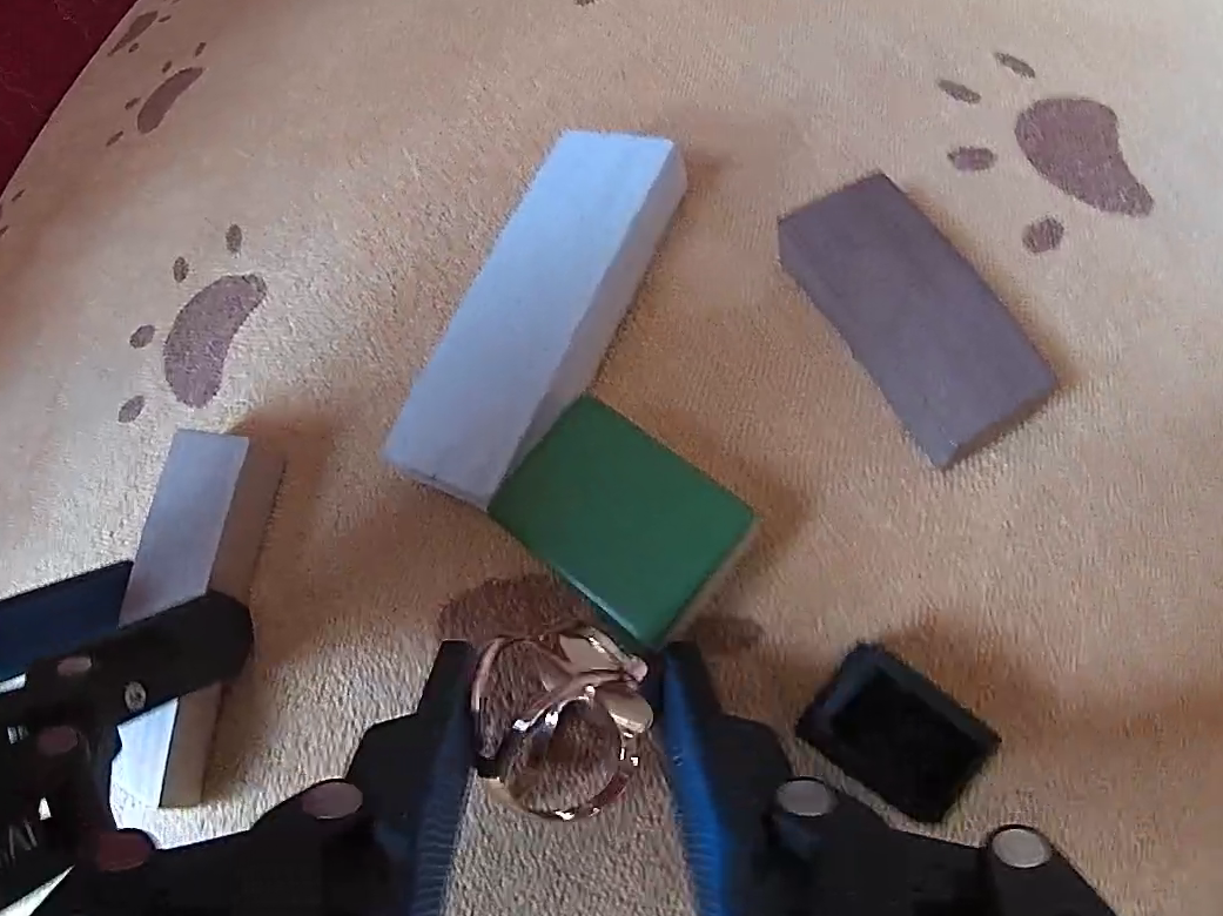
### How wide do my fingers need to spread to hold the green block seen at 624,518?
approximately 0.028 m

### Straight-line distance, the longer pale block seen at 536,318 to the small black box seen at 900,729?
approximately 0.101 m

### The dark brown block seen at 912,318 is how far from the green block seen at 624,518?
approximately 0.066 m

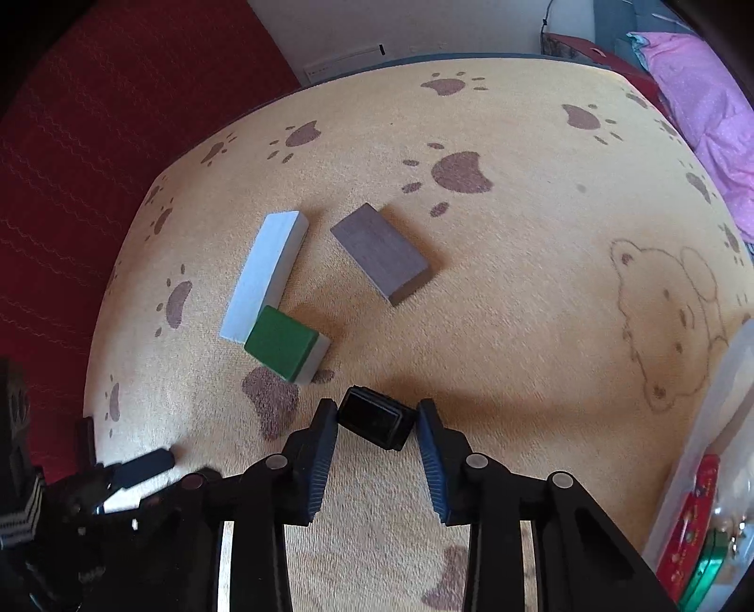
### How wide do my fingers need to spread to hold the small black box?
approximately 0.020 m

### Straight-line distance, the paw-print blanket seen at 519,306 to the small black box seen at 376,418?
approximately 0.086 m

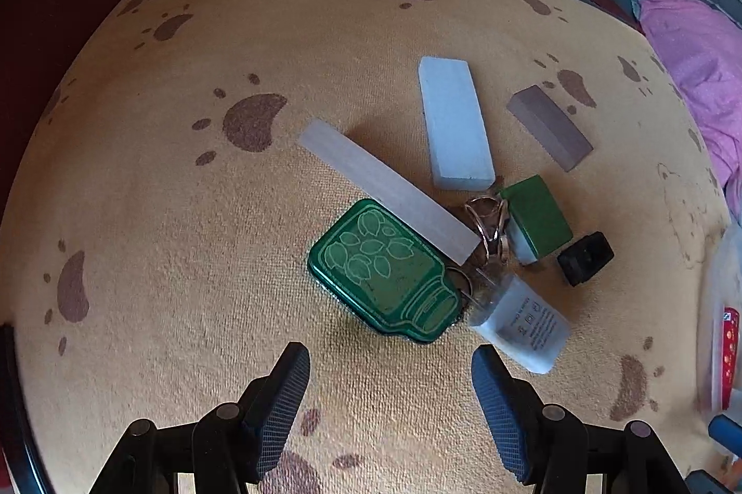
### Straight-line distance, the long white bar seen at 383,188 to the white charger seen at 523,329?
approximately 0.086 m

